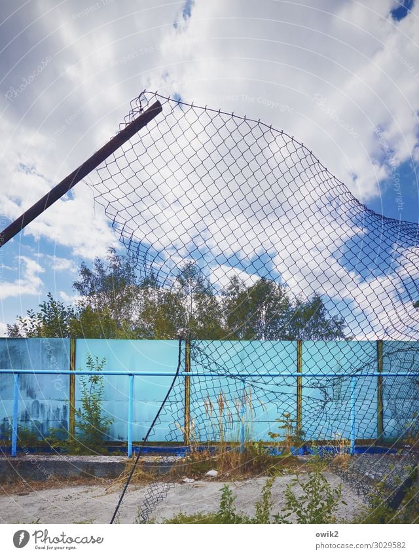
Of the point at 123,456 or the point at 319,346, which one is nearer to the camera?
the point at 123,456

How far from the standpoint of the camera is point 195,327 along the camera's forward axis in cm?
237

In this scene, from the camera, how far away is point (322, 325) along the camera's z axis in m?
2.52

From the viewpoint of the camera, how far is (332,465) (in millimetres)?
3162

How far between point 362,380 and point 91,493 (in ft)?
8.95

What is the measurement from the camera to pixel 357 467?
2.94 m

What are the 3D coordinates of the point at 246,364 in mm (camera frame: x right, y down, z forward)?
(411, 961, 4422)

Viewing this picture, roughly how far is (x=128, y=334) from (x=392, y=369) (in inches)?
108

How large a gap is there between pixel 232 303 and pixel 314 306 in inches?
19.5

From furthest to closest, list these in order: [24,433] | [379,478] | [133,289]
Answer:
[24,433] → [133,289] → [379,478]

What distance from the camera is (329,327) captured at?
244 centimetres

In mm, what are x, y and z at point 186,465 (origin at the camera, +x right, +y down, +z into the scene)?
(-197, 1635, 3473)

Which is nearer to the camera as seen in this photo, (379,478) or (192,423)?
(379,478)

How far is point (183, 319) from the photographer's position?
8.28 feet

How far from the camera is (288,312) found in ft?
8.23

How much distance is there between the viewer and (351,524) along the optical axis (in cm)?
176

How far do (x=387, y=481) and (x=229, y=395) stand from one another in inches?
70.9

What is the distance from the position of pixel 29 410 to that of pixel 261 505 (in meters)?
3.09

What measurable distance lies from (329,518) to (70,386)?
3127 mm

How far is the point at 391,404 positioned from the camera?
3061 millimetres

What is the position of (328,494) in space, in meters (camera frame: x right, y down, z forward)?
(0.57, 1.04, 1.91)

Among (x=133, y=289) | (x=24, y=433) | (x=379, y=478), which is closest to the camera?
(x=379, y=478)

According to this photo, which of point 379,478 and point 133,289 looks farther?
point 133,289
